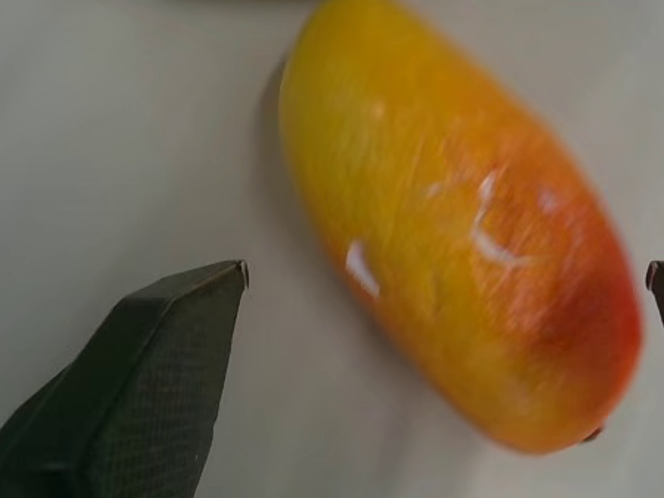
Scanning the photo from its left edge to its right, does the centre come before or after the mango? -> Before.
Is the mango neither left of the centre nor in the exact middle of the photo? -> Yes.
